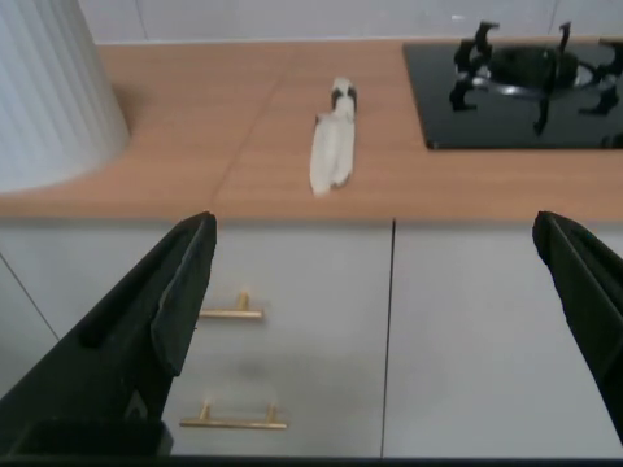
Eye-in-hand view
i need the depth for the surface at 64,118
Reply in plain English.
The camera is 39.5 centimetres from the surface at 64,118.

Distance of the surface at 417,171 from the lens? Reply in plain English.
Approximately 38.4 centimetres.

What depth does the camera see the surface at 136,92 at? Reply in plain English.
Roughly 59.8 centimetres.

How far off is the surface at 158,100 from whoever took this picture? Reply in plain English.
56.6 centimetres, roughly.

From the surface at 417,171, how far is the surface at 522,165? Reply in plain English.
Straight line: 10.0 centimetres.

Find the depth of the surface at 123,256. Reply in plain English.
Roughly 44.2 centimetres from the viewpoint.

